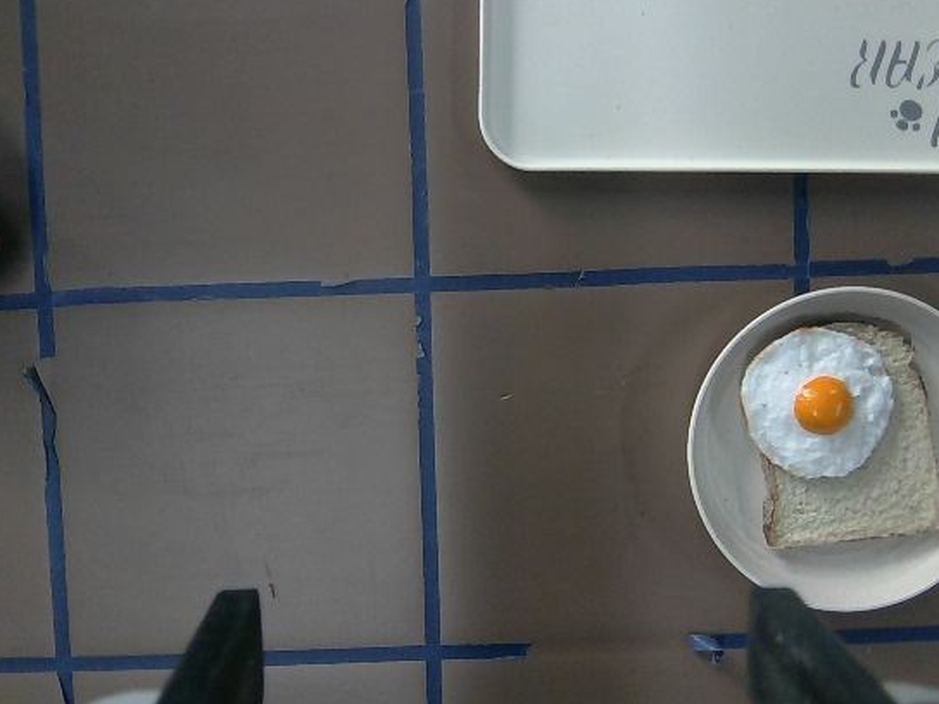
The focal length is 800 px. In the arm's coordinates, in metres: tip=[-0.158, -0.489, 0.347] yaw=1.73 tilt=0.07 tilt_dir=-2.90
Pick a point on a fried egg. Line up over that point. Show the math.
Fried egg: pixel (817, 389)
Where the gripper would land: (459, 389)
Offset right in the picture ~ 0.214 m
Offset up in the picture ~ 0.003 m
Picture right, in the arm's axes = (cos(yaw), sin(yaw)) = (cos(1.73), sin(1.73)) = (-0.159, 0.987)
Picture up, in the arm's axes = (-sin(yaw), cos(yaw)) = (-0.987, -0.159)
Move = offset right * picture right + offset up * picture up = 0.214 * (-0.159, 0.987) + 0.003 * (-0.987, -0.159) = (-0.037, 0.211) m
Goal = tip + move = (-0.158, -0.489) + (-0.037, 0.211) = (-0.195, -0.278) m
Distance to move = sqrt((-0.037)**2 + 0.211**2) = 0.214 m
Lined up before the move (within 0.02 m)? 0.214 >= 0.02, so no
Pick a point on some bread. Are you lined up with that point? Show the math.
Bread: pixel (886, 499)
Where the gripper would land: (459, 389)
Offset right in the picture ~ 0.264 m
Offset up in the picture ~ -0.069 m
Picture right, in the arm's axes = (cos(yaw), sin(yaw)) = (cos(1.73), sin(1.73)) = (-0.159, 0.987)
Picture up, in the arm's axes = (-sin(yaw), cos(yaw)) = (-0.987, -0.159)
Move = offset right * picture right + offset up * picture up = 0.264 * (-0.159, 0.987) + (-0.069) * (-0.987, -0.159) = (0.026, 0.272) m
Goal = tip + move = (-0.158, -0.489) + (0.026, 0.272) = (-0.132, -0.217) m
Distance to move = sqrt(0.026**2 + 0.272**2) = 0.273 m
Lined up (within 0.02 m)? 0.273 >= 0.02, so no
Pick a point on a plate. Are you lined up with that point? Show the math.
Plate: pixel (870, 573)
Where the gripper would land: (459, 389)
Offset right in the picture ~ 0.259 m
Offset up in the picture ~ -0.117 m
Picture right, in the arm's axes = (cos(yaw), sin(yaw)) = (cos(1.73), sin(1.73)) = (-0.159, 0.987)
Picture up, in the arm's axes = (-sin(yaw), cos(yaw)) = (-0.987, -0.159)
Move = offset right * picture right + offset up * picture up = 0.259 * (-0.159, 0.987) + (-0.117) * (-0.987, -0.159) = (0.074, 0.274) m
Goal = tip + move = (-0.158, -0.489) + (0.074, 0.274) = (-0.084, -0.215) m
Distance to move = sqrt(0.074**2 + 0.274**2) = 0.284 m
Lined up (within 0.02 m)? 0.284 >= 0.02, so no
